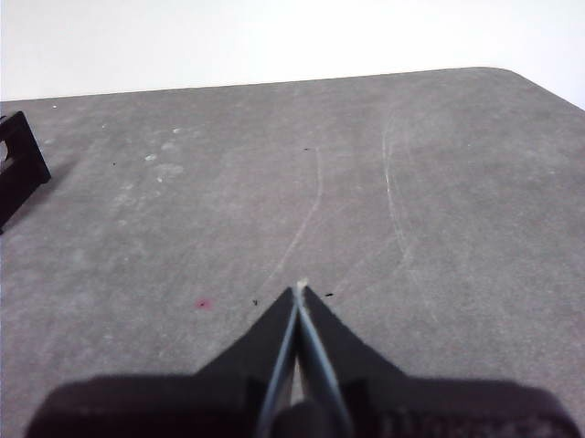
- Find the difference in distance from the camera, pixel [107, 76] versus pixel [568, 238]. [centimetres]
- 37.5 centimeters
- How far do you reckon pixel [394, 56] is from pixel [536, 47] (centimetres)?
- 24.5 centimeters
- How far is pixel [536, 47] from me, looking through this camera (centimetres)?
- 71.9 centimeters
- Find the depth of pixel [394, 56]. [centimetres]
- 72.6 centimeters
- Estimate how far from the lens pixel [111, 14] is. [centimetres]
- 65.9 centimeters
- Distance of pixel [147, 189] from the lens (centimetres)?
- 43.5 centimeters
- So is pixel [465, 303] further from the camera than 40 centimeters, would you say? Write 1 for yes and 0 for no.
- 0
